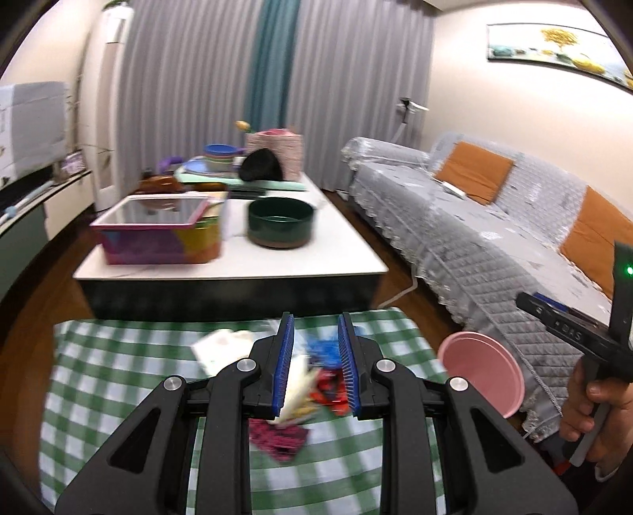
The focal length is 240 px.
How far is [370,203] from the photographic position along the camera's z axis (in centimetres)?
153.2

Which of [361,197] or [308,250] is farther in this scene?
[361,197]

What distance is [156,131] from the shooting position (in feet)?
5.124

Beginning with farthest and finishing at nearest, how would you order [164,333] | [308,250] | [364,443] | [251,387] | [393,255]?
1. [393,255]
2. [308,250]
3. [164,333]
4. [364,443]
5. [251,387]

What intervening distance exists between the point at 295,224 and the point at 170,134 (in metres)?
1.982

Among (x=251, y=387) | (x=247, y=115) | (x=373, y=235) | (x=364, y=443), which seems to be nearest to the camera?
(x=251, y=387)

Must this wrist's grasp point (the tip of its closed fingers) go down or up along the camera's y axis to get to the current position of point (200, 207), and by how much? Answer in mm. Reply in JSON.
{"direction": "up", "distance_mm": 119}

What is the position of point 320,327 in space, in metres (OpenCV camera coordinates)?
(0.007, 0.124, 0.426)

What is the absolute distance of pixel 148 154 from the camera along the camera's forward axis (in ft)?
5.348

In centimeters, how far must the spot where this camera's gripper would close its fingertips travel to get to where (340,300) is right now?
32.3

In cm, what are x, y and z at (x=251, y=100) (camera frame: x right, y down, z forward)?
(-55.0, -131.8, 167.6)

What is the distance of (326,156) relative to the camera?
214.0cm

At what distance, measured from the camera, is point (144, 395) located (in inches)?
9.62

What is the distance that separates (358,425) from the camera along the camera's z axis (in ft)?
0.901

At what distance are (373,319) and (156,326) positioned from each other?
41.2cm

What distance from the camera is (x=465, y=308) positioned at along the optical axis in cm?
79.8

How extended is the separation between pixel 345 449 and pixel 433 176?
1816 mm

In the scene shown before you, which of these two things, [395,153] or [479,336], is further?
[395,153]

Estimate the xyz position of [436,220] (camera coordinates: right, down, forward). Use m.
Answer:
(0.519, -0.164, 0.958)

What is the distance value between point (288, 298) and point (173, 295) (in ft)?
0.652

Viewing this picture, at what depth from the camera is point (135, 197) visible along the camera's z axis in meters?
0.387

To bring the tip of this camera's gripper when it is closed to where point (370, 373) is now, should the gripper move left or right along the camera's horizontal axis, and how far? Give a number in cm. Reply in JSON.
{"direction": "right", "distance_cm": 1.9}

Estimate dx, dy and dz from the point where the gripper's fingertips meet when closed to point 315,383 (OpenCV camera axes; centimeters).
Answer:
(-0.2, 13.6, 17.1)

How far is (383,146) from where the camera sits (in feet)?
5.530

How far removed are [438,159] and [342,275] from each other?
5.895 ft

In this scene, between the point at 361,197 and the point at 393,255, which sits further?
the point at 361,197

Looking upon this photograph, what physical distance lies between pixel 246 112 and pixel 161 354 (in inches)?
78.96
